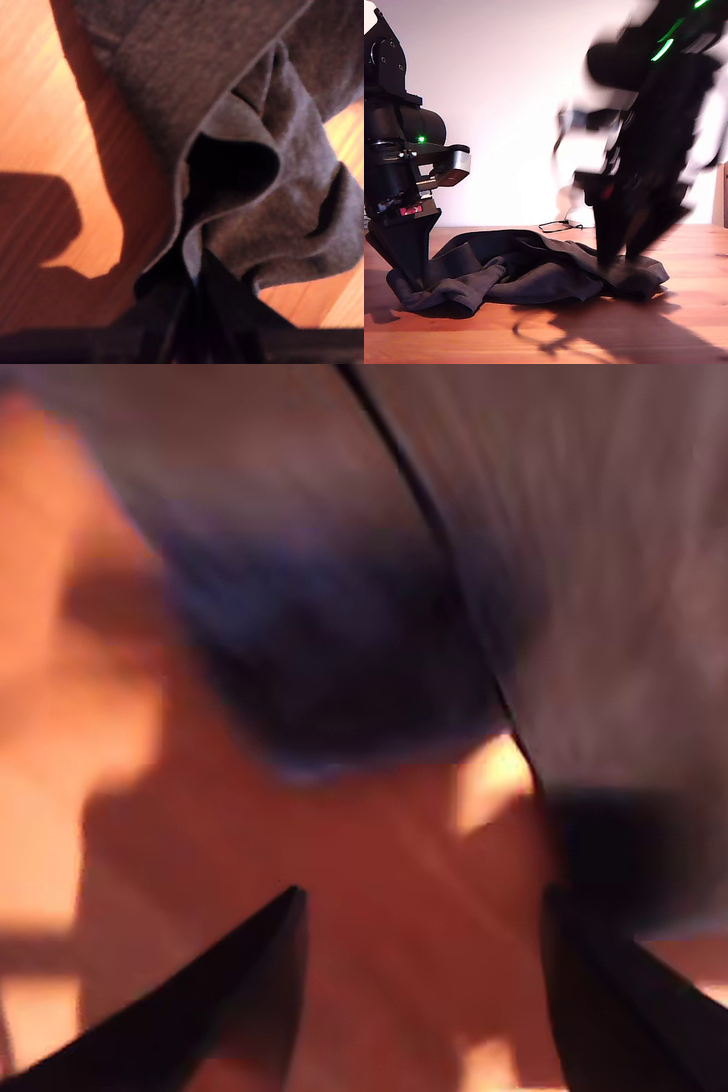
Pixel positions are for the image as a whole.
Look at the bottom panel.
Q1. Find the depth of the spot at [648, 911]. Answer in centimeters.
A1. around 16.9 centimeters

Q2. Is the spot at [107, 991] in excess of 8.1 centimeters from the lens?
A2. yes

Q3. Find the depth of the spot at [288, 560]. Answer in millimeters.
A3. around 175 millimeters

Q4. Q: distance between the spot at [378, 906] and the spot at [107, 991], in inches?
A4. around 2.4 inches

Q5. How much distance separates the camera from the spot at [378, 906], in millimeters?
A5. around 175 millimeters

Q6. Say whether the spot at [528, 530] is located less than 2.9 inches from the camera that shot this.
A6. no

